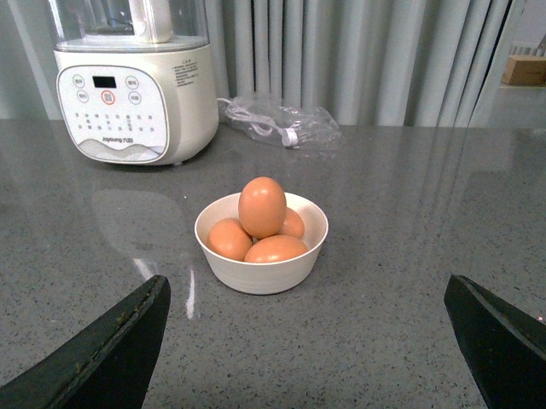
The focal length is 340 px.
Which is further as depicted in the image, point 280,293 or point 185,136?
point 185,136

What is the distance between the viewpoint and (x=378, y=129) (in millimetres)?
680

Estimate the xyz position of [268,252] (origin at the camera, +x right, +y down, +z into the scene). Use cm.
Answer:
(-0.4, 3.5, 27.5)

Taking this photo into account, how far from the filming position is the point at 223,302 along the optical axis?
286mm

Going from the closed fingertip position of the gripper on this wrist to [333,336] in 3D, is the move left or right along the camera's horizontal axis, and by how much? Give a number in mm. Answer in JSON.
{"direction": "right", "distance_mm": 38}

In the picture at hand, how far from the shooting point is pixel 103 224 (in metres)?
0.381

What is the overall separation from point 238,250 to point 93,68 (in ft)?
1.039

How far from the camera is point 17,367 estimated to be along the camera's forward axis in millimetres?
232

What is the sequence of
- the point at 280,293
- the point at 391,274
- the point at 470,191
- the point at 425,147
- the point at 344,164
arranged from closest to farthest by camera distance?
the point at 280,293 → the point at 391,274 → the point at 470,191 → the point at 344,164 → the point at 425,147

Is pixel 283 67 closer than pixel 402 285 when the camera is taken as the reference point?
No

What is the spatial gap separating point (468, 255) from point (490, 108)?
0.496 metres

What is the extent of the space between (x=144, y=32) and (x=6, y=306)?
1.147 feet

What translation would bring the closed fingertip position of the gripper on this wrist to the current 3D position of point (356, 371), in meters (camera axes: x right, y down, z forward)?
(0.049, 0.090, 0.132)

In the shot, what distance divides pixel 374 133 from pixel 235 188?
1.107ft

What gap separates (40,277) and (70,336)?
0.284 ft

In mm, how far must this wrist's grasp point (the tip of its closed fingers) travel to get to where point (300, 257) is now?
168

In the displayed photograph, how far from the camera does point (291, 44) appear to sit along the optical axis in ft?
2.094

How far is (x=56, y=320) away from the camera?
26.5 cm

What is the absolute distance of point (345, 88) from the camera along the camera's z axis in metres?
0.691

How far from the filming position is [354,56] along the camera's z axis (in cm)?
65.2

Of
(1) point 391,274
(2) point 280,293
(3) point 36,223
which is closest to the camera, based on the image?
(2) point 280,293

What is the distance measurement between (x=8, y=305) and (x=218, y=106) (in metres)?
0.504

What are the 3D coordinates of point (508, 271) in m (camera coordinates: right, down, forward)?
(0.223, 0.060, 0.321)

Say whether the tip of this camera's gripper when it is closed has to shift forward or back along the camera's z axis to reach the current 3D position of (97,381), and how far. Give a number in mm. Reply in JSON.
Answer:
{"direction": "back", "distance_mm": 33}

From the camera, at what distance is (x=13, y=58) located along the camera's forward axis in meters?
0.677

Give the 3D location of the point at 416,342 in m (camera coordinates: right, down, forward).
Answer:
(0.107, 0.100, 0.253)

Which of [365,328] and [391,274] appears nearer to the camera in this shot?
[365,328]
